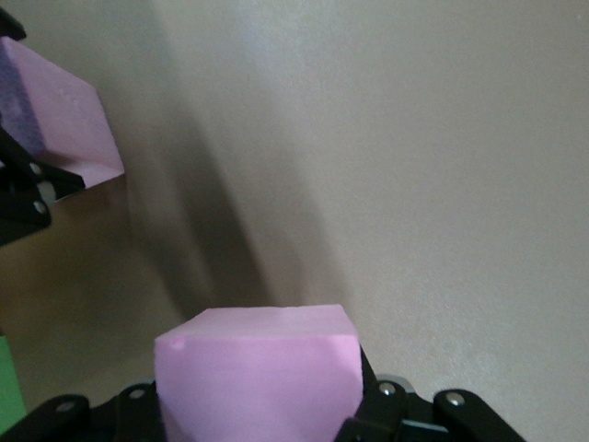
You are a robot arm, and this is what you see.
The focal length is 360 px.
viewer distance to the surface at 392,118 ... 21.3 cm
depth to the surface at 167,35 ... 22.5 cm
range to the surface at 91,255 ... 22.4 cm
